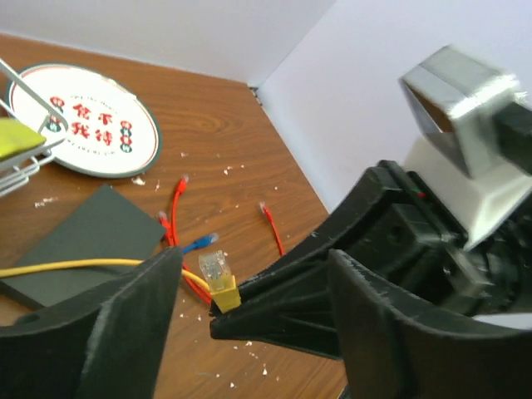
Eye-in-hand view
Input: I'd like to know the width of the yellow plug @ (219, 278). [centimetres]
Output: 1.3 centimetres.
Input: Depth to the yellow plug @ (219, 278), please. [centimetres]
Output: 15.9 centimetres.
